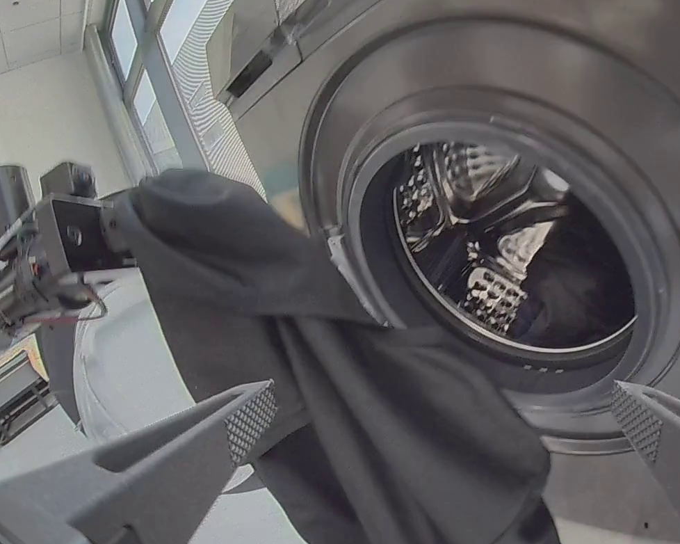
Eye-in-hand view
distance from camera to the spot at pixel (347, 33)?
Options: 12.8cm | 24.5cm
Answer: 24.5cm
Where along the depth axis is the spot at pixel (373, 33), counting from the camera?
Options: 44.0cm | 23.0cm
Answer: 23.0cm
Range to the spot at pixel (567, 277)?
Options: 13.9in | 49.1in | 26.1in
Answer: 13.9in
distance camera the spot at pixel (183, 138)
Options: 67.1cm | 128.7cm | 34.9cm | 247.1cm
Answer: 247.1cm
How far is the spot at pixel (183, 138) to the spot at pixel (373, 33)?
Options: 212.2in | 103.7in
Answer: 103.7in
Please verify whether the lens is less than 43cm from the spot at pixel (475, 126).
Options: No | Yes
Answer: Yes
